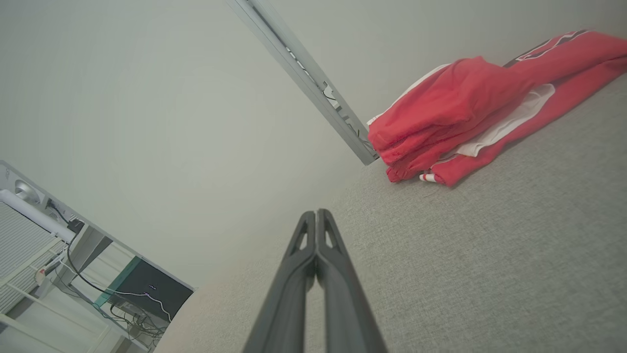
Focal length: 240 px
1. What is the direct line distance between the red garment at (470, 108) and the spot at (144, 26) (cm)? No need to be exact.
76
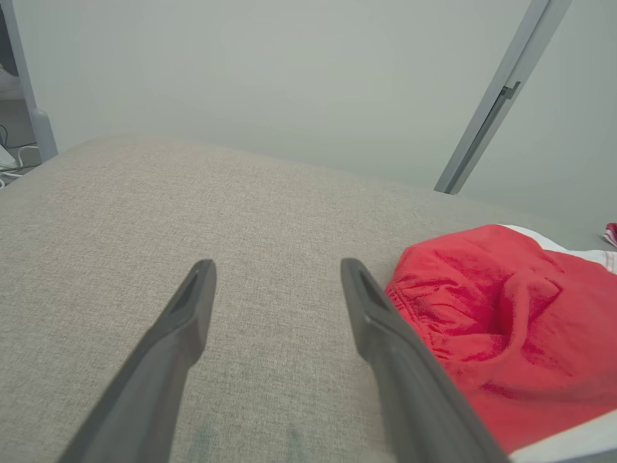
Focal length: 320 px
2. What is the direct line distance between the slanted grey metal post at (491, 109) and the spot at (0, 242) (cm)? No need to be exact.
82
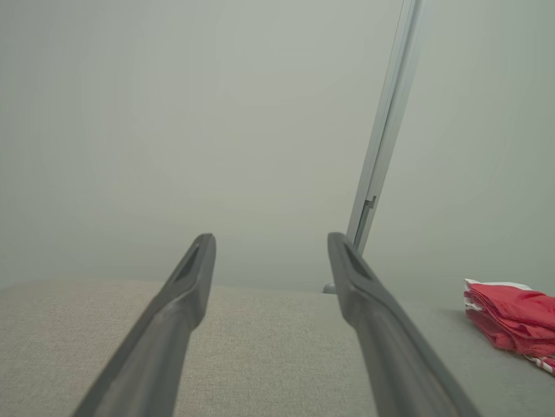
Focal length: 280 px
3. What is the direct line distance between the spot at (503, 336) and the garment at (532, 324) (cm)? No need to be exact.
4
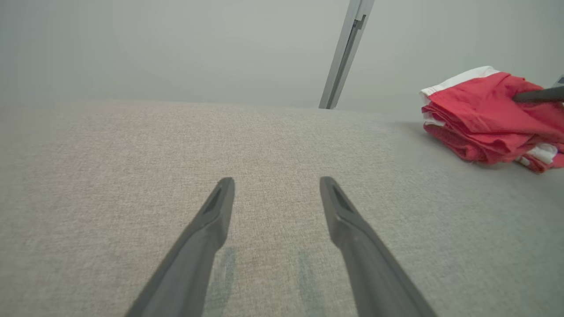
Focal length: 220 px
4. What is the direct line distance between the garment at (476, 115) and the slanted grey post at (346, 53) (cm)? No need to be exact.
44
